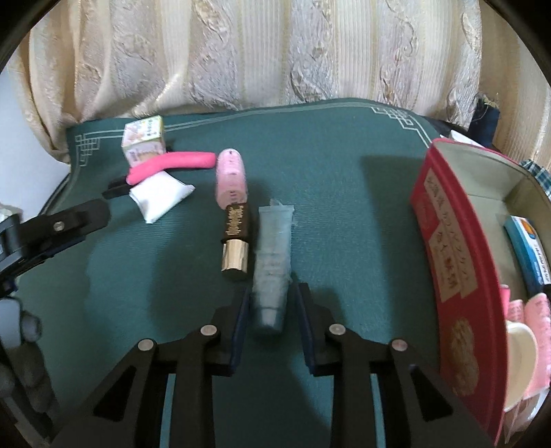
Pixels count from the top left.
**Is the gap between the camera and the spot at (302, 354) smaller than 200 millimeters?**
yes

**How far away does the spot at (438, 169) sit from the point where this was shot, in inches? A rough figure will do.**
approximately 4 inches

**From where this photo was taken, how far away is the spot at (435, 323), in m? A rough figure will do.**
approximately 0.10 meters

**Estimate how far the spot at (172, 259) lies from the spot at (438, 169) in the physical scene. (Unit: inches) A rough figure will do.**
approximately 8 inches

